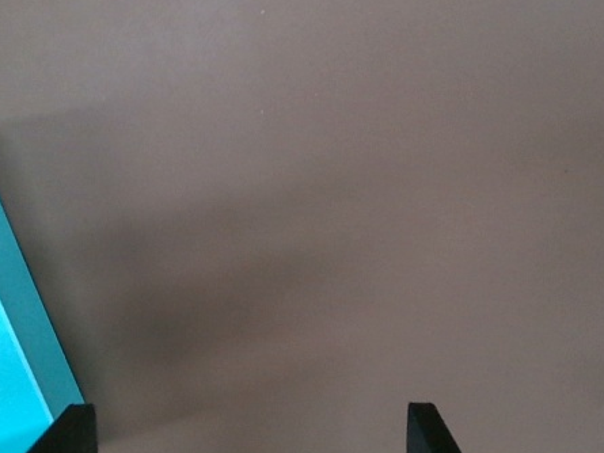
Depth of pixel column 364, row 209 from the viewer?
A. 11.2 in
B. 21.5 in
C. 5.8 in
B
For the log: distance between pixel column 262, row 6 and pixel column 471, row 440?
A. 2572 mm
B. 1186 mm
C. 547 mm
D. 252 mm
C
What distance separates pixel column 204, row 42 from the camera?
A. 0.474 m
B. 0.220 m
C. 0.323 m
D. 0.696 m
A
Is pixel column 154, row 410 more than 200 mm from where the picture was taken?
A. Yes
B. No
A
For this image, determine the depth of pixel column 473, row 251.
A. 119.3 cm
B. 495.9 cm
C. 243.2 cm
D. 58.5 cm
D
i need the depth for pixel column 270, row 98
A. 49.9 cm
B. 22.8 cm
A
